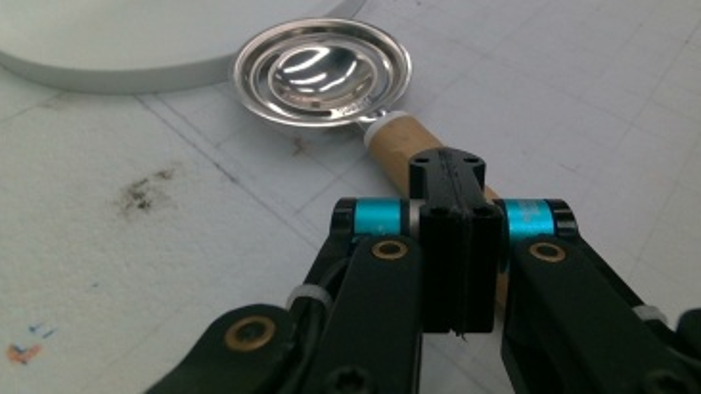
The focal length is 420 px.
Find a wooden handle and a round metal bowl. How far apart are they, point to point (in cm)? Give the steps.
Wooden handle: at (401, 138), depth ≈ 13.8 cm
Round metal bowl: at (322, 69), depth ≈ 17.7 cm
Offset across the image ≈ 4.6 cm
Depth offset = 17.7 - 13.8 = 3.9 cm
Distance = √(offset across the image² + depth offset²) = √(4.6² + 3.9²) = 6.0 cm
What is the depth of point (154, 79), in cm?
17.6
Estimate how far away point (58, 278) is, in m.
0.12
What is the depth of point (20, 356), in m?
0.11
